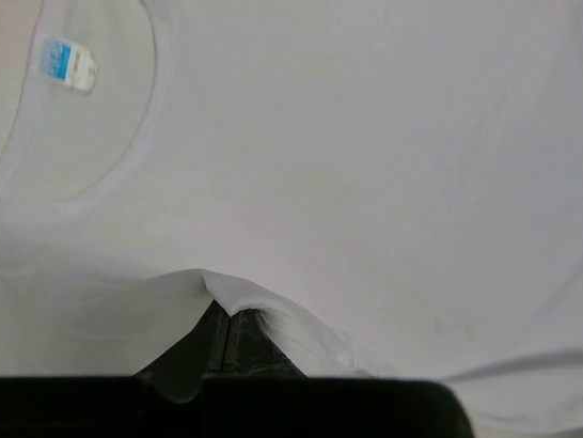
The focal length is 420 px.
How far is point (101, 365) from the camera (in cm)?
27.6
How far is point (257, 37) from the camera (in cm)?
28.6
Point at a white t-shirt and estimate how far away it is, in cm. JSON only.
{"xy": [369, 171], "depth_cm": 31.7}
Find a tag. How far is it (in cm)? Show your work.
Position in the image: (68, 63)
Edge pixels: (63, 84), (74, 43)
Size in pixels = sqrt((74 - 63)**2 + (84 - 43)**2) = 42 px
Physical size ~ 2.6 cm
Depth = focal length * physical size / size in pixels = 420 * 2.6 / 42 = 26.0 cm
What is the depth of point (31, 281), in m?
0.260
